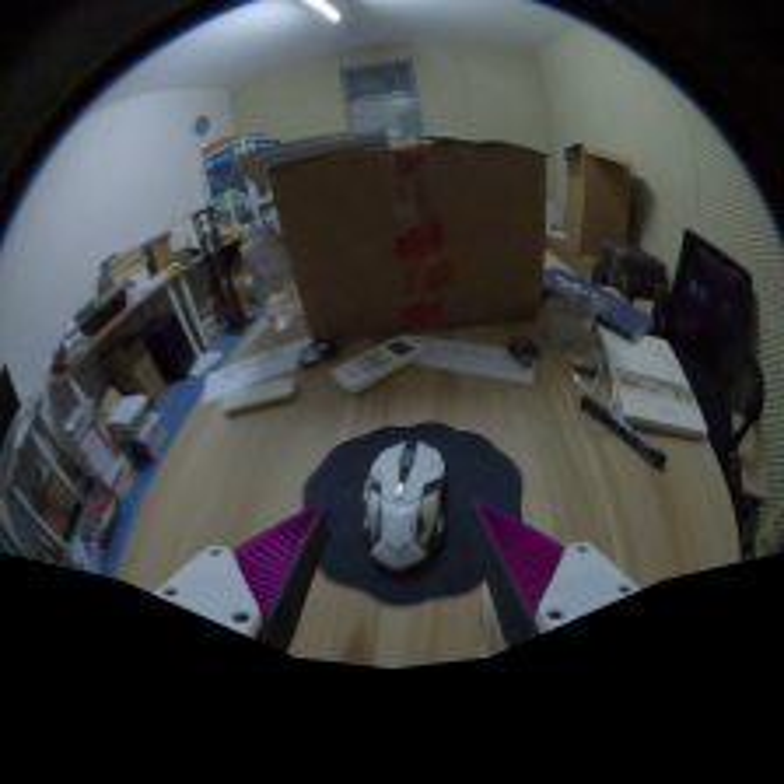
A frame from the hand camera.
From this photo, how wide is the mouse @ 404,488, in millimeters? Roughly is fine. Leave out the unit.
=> 64
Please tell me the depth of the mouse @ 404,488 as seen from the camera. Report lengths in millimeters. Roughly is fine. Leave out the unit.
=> 248
